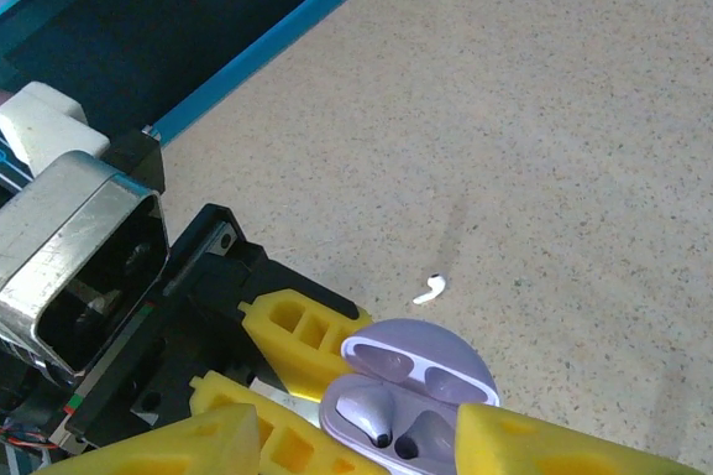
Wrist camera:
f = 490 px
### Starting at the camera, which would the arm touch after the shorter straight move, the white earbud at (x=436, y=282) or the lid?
the lid

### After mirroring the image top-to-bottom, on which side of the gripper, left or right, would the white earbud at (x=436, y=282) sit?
right

